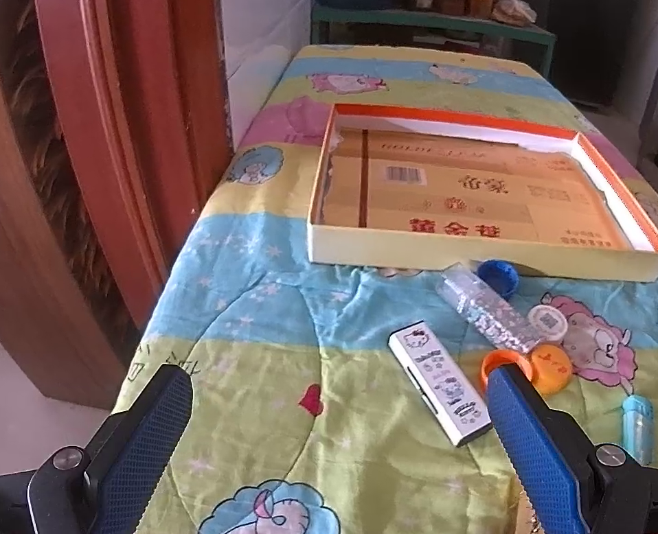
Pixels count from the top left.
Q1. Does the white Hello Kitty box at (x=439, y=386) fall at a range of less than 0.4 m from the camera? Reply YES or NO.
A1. YES

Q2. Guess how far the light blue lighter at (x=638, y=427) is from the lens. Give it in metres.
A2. That's 0.186 m.

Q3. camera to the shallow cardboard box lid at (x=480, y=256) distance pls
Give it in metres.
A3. Roughly 0.285 m.

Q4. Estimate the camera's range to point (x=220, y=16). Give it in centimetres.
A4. 34.1 cm or so.

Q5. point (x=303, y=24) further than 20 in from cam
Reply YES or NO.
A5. YES

